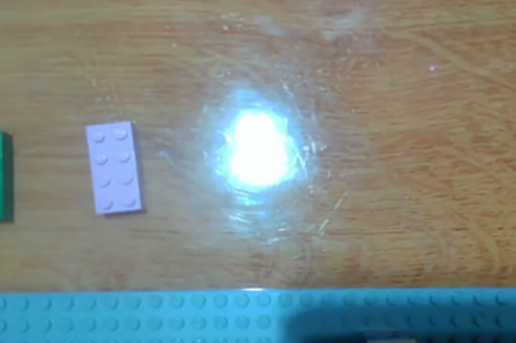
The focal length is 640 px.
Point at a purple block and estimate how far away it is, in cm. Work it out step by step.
Location: (110, 137)
Endpoints: (108, 124), (119, 210)
Size in the image = √((119 - 108)² + (210 - 124)²) = 87 px
True size ≈ 3.1 cm
Depth = focal length × true size / size in the image = 640 × 3.1 / 87 = 22.8 cm
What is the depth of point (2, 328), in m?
0.233
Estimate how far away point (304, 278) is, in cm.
23.9
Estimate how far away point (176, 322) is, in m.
0.233
